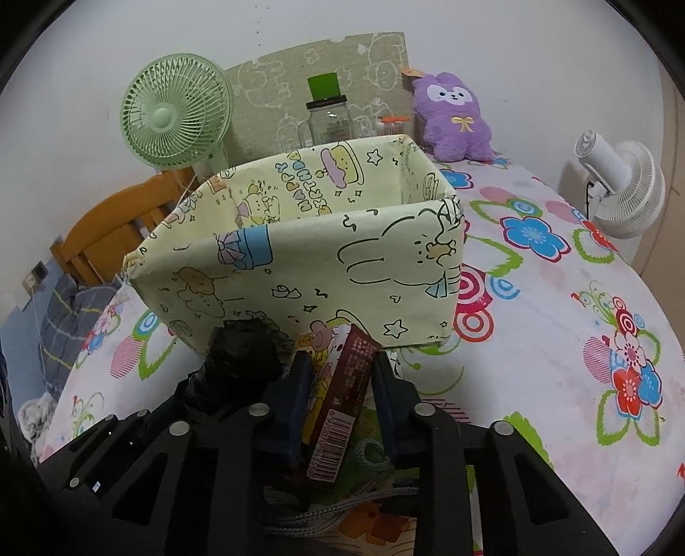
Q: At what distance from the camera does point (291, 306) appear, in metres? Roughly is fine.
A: 0.14 metres.
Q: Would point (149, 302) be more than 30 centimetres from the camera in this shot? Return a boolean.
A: False
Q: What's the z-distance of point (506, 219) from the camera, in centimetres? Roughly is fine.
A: 25 centimetres.
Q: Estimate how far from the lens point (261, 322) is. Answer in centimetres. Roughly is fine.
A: 14 centimetres.
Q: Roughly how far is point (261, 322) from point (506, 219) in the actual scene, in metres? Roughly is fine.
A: 0.27 metres.
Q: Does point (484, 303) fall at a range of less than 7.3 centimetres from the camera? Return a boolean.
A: False
